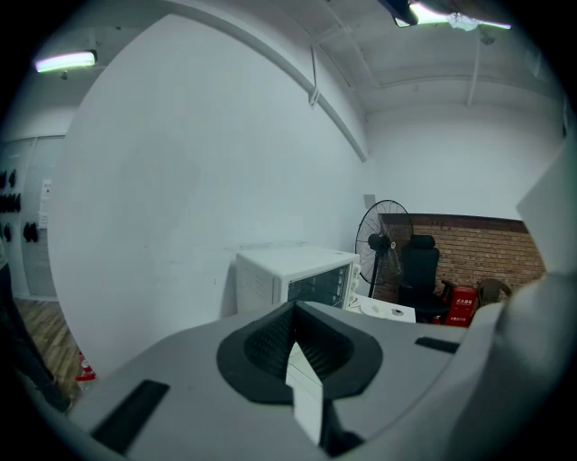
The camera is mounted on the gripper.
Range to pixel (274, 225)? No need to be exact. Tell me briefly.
Close to 60 cm.
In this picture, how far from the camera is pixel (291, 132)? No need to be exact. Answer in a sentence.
It's about 63 cm away.
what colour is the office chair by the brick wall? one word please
black
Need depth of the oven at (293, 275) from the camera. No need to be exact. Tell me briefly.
Somewhere near 28 cm.
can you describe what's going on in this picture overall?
it's a fisheye view of an indoor room with pale walls, with part of a gripper or mount in the foreground. a boxy appliance with a dark glass front sits near the middle, and behind it there's a standing fan, an office chair and some bright containers by a brick-patterned section of wall. on the left edge there's someone's leg and a wood-look floor.
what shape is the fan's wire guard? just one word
round
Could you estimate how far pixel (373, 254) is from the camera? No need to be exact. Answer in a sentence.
That's 120 cm.
